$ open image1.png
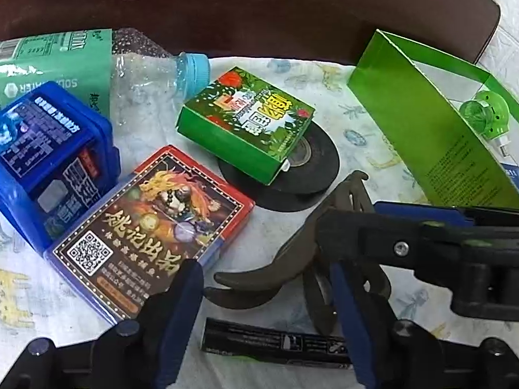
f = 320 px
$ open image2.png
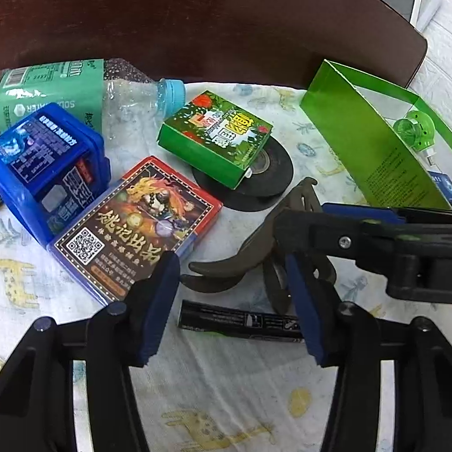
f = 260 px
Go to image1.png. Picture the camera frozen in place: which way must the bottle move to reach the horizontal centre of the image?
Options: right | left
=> right
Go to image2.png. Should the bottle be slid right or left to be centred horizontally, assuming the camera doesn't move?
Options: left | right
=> right
